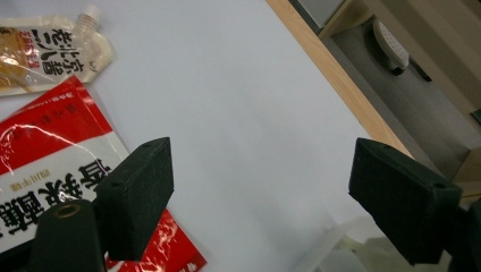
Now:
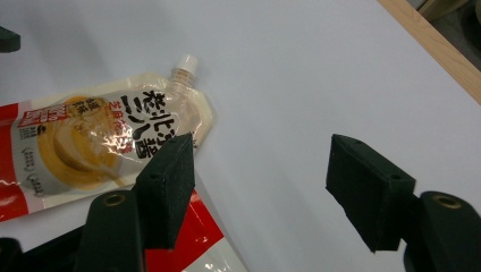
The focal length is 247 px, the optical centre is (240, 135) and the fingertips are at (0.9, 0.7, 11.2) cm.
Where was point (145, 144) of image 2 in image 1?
[52, 65]
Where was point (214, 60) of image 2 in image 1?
[119, 16]
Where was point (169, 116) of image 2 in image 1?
[75, 49]
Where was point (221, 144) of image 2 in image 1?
[119, 74]
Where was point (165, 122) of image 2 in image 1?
[71, 53]
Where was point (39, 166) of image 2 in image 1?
out of view
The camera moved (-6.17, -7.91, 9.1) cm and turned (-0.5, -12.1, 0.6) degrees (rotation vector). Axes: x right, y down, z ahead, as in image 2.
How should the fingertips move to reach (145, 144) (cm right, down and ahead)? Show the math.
In image 1: (52, 65)
Lens distortion: small
Without the rotation = (52, 65) rotated by (0.5, 12.1, -0.6) degrees = (123, 73)
Disparity in y = 73 - 144 = -71 px
Pixels from centre = 73 - 135 = -62 px
Depth = (focal length * move down - pixels from centre * move ahead) / disparity = (247 * (-7.91) - (-62) * 9.1) / (-71) = (-1953.77 - (-564.2)) / (-71) = -1389.57 / (-71) = 19.6 cm
Right of the camera = (x - centre x) * depth / focal length = (145 - 240) * 19.6 / 247 = -7.5 cm
Down from the camera = (y - centre y) * depth / focal length = (144 - 135) * 19.6 / 247 = 0.7 cm
Offset = (right, down, depth) - fingertips = (-7.5, 0.7, 19.6) - (0.9, 0.7, 11.2) = (-8.4, 0.0, 8.4) cm
Would closing now pinch that exact spot? no
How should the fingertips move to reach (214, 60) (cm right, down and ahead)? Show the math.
In image 1: (119, 16)
Lens distortion: small
Without the rotation = (119, 16) rotated by (0.5, 12.1, -0.6) degrees = (177, 23)
Disparity in x = 177 - 214 = -37 px
Pixels from centre = 177 - 240 = -63 px
Depth = (focal length * move right - pixels from centre * move ahead) / disparity = (247 * (-6.17) - (-63) * 9.1) / (-37) = (-1523.99 - (-573.3)) / (-37) = -950.69 / (-37) = 25.7 cm
Right of the camera = (x - centre x) * depth / focal length = (214 - 240) * 25.7 / 247 = -2.7 cm
Down from the camera = (y - centre y) * depth / focal length = (60 - 135) * 25.7 / 247 = -7.8 cm
Offset = (right, down, depth) - fingertips = (-2.7, -7.8, 25.7) - (0.9, 0.7, 11.2) = (-3.6, -8.5, 14.5) cm
Would closing now pinch that exact spot? no
